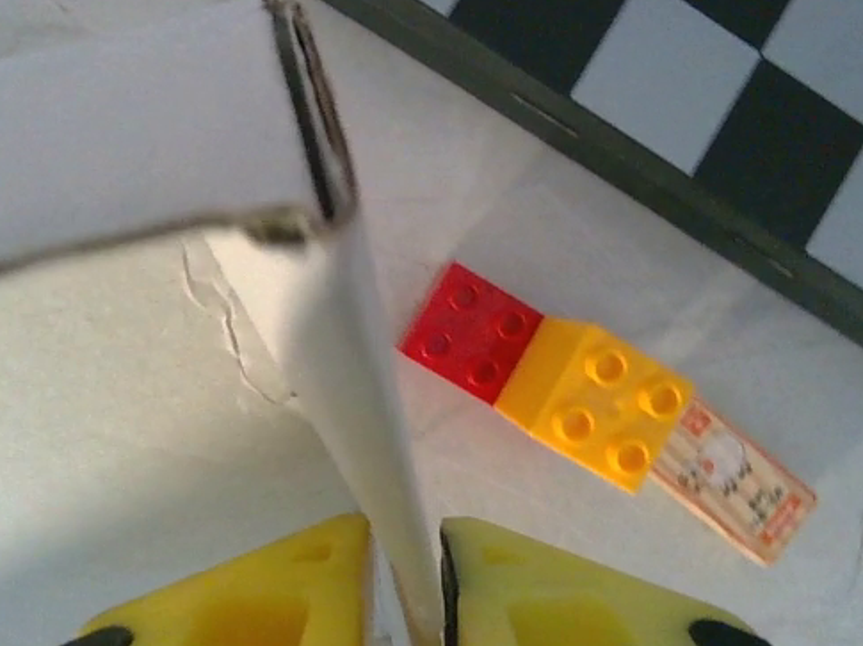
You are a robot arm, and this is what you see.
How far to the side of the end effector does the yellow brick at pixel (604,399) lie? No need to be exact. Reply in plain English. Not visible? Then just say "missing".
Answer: I'd say 49 mm right.
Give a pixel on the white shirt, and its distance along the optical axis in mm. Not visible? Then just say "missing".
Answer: missing
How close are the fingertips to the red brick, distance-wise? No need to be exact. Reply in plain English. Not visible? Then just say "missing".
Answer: 118 mm, roughly.
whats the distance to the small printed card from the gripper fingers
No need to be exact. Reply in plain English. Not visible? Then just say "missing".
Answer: The fingertips are 167 mm from the small printed card.
